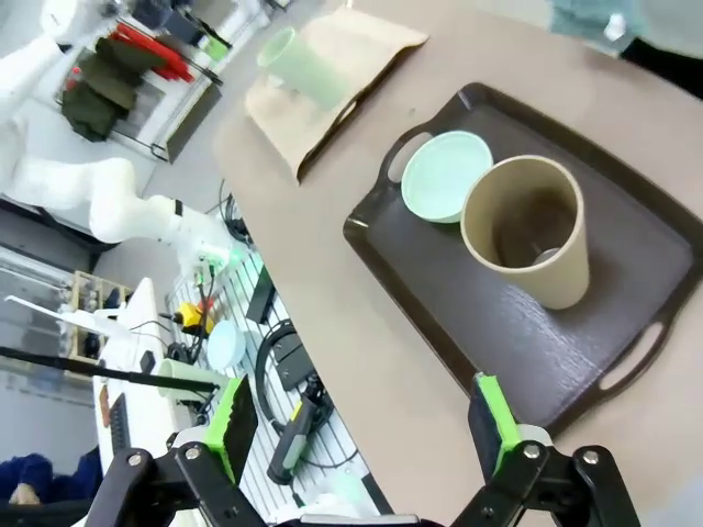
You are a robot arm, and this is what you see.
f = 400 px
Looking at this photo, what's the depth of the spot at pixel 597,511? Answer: 67 mm
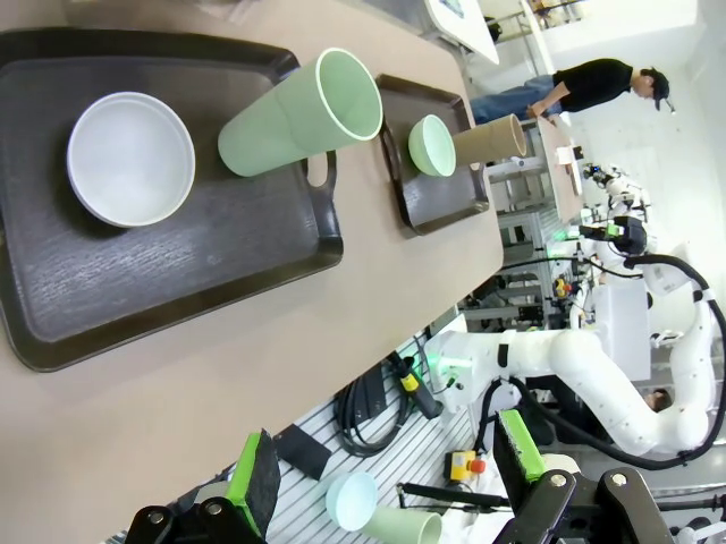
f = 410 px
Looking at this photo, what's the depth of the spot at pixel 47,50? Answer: 256 mm
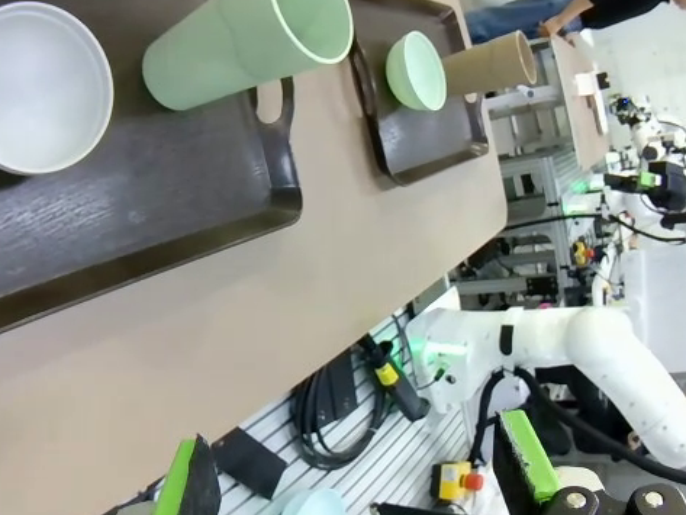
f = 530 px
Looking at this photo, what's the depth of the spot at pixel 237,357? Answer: 529 mm
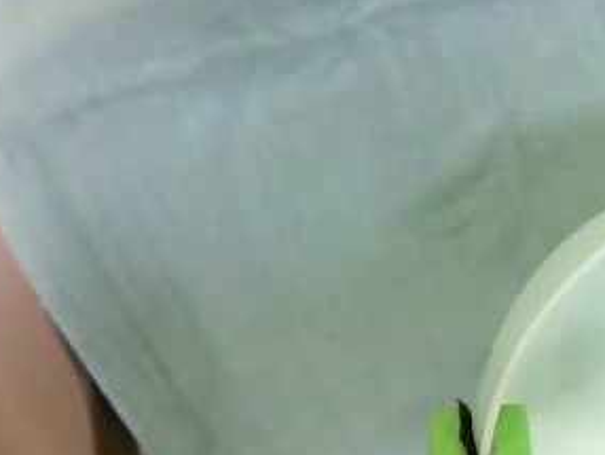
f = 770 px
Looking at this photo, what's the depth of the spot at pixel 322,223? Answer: 197 mm
